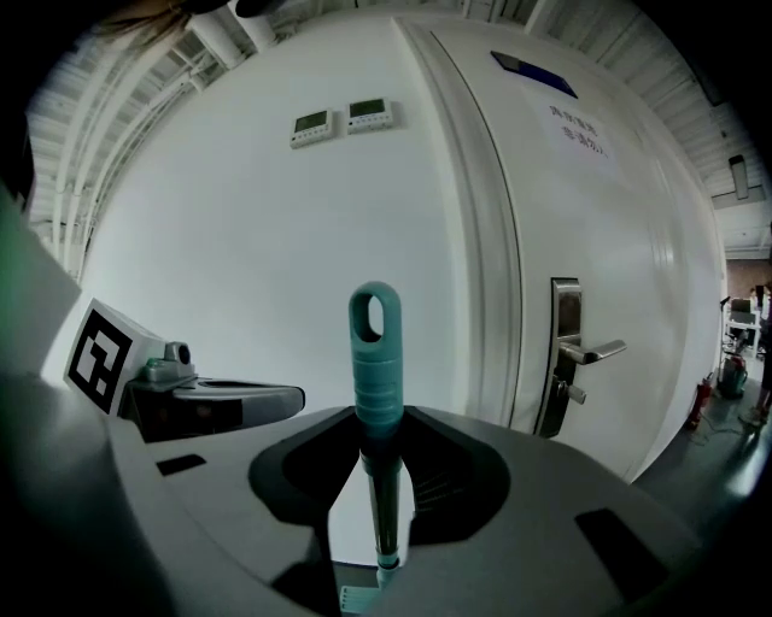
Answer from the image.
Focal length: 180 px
From the image, the width of the teal mop handle at (376, 354) is estimated at 2.5 centimetres.
Measured from the camera, the teal mop handle at (376, 354) is 8.7 centimetres away.
